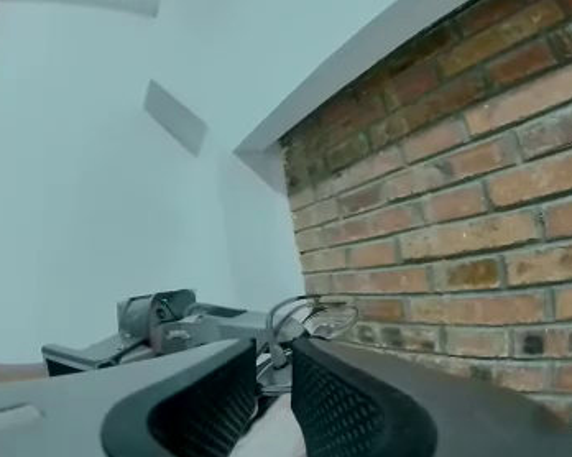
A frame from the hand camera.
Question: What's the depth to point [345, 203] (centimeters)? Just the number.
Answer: 56.0

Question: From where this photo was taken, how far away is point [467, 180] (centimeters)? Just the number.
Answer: 34.9

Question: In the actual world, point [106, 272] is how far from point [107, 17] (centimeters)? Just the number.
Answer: 90.0

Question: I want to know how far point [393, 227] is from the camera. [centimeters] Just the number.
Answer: 46.7

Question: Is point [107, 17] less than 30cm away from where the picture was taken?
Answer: No

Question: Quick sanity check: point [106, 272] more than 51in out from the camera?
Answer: No

